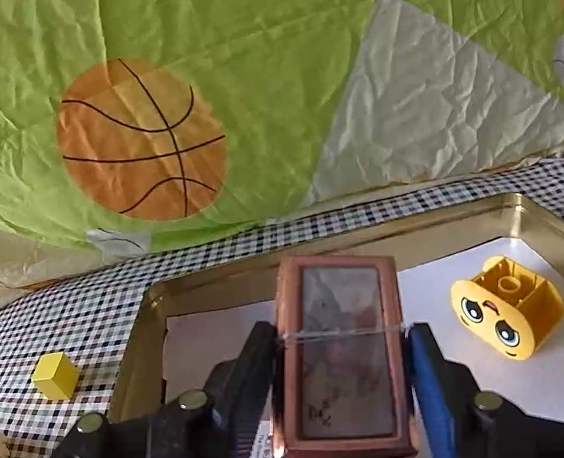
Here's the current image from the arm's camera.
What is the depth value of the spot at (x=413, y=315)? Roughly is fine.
It's 22 cm away.
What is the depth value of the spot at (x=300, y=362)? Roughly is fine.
It's 10 cm away.
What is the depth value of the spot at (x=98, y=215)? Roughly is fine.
It's 32 cm away.
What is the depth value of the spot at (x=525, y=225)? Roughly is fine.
It's 23 cm away.
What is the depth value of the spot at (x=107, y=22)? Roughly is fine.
It's 24 cm away.
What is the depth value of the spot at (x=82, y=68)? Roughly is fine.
It's 26 cm away.
